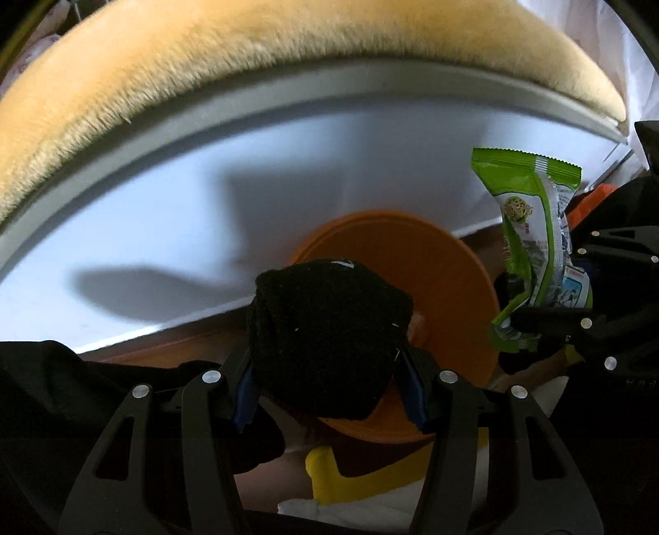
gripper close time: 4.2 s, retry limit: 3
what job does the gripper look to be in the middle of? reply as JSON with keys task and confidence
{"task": "tidying up loose items, holding a bundle of cloth", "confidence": "medium"}
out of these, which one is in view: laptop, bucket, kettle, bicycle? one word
Bucket
Who's farther from the camera here, the orange bin at pixel (445, 279) or point (545, 261)?
orange bin at pixel (445, 279)
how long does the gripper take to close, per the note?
The gripper takes 4.2 s to close.
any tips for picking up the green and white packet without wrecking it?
Pinch gently, avoid crushing it
I want to know how far point (545, 263) is from the camera. (in millimeters) Roughly is fine.
108
